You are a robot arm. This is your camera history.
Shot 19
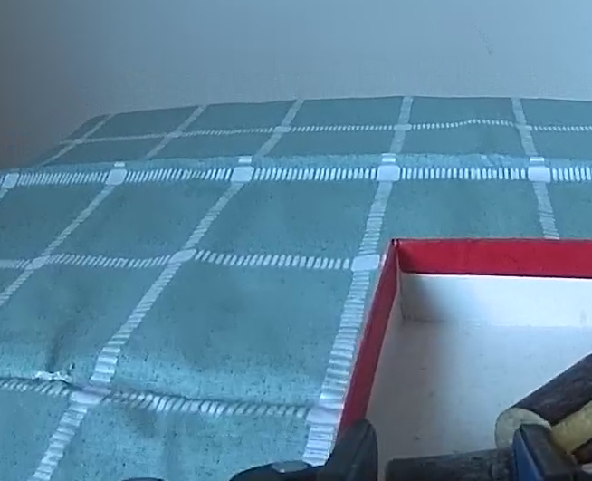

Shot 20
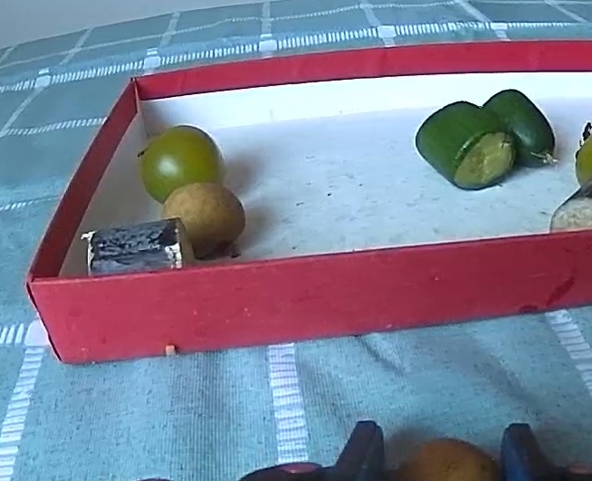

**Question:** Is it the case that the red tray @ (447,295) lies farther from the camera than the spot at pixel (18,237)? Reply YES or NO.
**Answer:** NO

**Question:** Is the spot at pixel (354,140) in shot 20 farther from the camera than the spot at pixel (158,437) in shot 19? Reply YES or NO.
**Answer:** YES

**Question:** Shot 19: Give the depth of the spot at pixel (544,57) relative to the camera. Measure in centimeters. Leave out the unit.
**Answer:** 74.8

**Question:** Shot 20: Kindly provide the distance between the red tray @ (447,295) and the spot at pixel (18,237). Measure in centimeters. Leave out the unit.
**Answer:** 20.1

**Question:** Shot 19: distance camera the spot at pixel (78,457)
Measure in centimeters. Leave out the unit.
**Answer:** 21.5

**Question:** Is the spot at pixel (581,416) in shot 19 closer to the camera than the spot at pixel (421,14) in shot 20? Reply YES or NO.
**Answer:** YES

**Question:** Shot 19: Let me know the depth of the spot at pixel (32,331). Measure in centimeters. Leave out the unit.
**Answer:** 28.8

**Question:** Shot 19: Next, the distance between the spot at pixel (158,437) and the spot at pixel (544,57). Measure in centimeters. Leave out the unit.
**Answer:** 69.1

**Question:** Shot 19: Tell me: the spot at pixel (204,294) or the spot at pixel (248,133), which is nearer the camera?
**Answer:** spot at pixel (204,294)

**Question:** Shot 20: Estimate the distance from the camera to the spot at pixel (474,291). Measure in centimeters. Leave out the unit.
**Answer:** 20.1

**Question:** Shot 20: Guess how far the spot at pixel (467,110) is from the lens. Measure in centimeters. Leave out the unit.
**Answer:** 27.5

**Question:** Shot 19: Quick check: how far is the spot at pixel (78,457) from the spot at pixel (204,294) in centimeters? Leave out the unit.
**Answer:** 10.4

